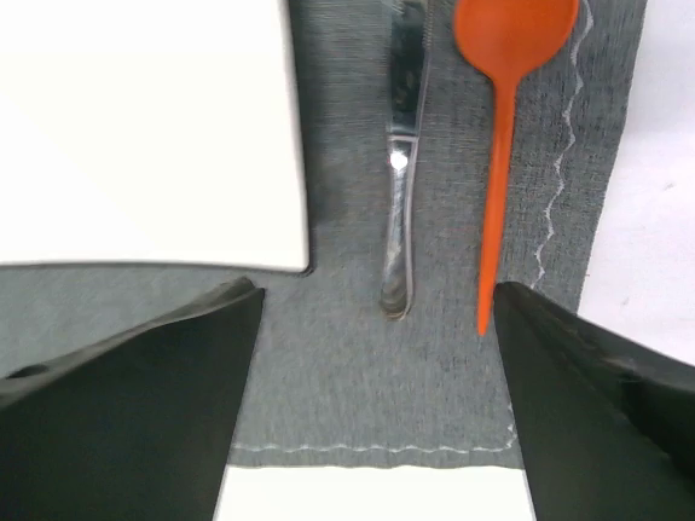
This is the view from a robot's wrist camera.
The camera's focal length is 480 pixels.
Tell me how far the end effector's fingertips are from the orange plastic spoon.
0.106 metres
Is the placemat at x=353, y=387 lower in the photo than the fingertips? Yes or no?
yes
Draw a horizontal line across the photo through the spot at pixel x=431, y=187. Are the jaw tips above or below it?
below
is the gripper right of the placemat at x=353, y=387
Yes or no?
yes
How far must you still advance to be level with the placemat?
0.025 metres
